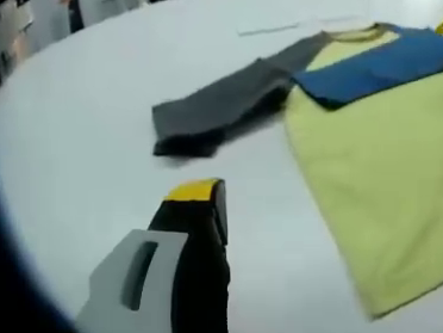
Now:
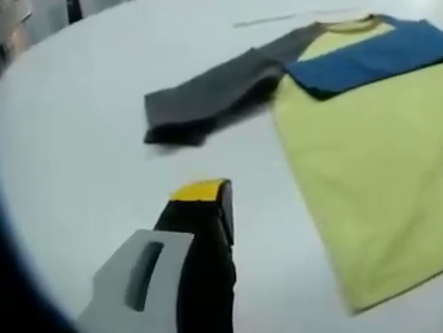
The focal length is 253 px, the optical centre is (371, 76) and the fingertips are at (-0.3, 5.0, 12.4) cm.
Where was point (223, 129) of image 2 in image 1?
[234, 140]
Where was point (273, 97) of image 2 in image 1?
[283, 107]
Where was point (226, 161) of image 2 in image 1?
[238, 171]
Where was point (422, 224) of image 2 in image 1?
[435, 229]
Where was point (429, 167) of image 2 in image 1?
[440, 173]
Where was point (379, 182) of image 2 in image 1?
[392, 188]
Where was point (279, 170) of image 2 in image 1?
[292, 179]
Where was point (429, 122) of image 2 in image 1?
[438, 129]
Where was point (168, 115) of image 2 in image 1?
[177, 126]
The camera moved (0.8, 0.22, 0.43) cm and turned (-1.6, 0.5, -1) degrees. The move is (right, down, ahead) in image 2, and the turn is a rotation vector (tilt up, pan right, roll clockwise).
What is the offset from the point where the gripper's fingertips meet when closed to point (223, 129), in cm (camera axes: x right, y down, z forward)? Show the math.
Same point in image 1: (234, 140)
Lens distortion: too large to triangulate
Estimated depth ~ 23.8 cm
Right of the camera ~ -16.2 cm
Down from the camera ~ 5.8 cm
Offset = (right, down, depth) - fingertips = (-16.2, 5.8, 23.8) - (-0.3, 5.0, 12.4) = (-15.9, 0.8, 11.4) cm
Between the fingers? no
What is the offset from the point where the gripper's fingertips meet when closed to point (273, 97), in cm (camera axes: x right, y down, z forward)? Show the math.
Same point in image 1: (283, 107)
Lens distortion: small
With the camera's turn undone = (283, 107) rotated by (1.6, -0.5, 1) degrees = (280, 98)
Disparity in x = 280 - 273 = 7 px, too small to triangulate
Estimated depth ~ 29.1 cm
Right of the camera ~ -12.0 cm
Down from the camera ~ 2.5 cm
Offset = (right, down, depth) - fingertips = (-12.0, 2.5, 29.1) - (-0.3, 5.0, 12.4) = (-11.7, -2.5, 16.7) cm
Between the fingers? no
